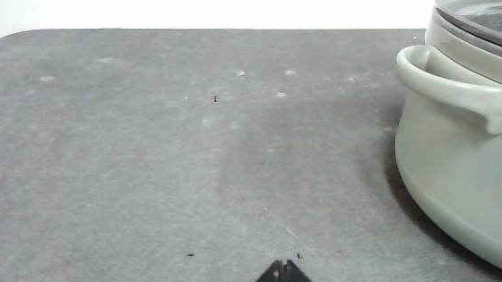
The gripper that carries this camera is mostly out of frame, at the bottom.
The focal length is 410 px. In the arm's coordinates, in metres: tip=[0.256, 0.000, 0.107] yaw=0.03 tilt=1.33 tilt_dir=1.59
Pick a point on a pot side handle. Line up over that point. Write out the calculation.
Pot side handle: pixel (436, 83)
Going straight down, the gripper lands: below the picture
Gap right in the picture ≈ 0.076 m
Gap up in the picture ≈ 0.106 m
Picture right, in the arm's axes = (cos(yaw), sin(yaw)) = (cos(0.03), sin(0.03)) = (1.000, 0.030)
Picture up, in the arm's axes = (-sin(yaw), cos(yaw)) = (-0.030, 1.000)
Move = gap right · picture right + gap up · picture up = 0.076 · (1.000, 0.030) + 0.106 · (-0.030, 1.000) = (0.073, 0.108) m
New position = tip + move = (0.256, 0.000) + (0.073, 0.108) = (0.329, 0.108) m
Distance to move = √(0.073² + 0.108²) = 0.130 m
Lined up before moving (within 0.02 m)? 0.130 ≥ 0.02, so no
